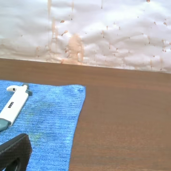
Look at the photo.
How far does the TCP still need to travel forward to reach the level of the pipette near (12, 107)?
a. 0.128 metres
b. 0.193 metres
b
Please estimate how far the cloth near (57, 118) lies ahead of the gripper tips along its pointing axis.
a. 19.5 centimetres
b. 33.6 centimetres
a
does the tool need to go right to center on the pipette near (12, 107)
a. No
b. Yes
a
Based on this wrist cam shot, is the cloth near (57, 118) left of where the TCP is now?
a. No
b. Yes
b
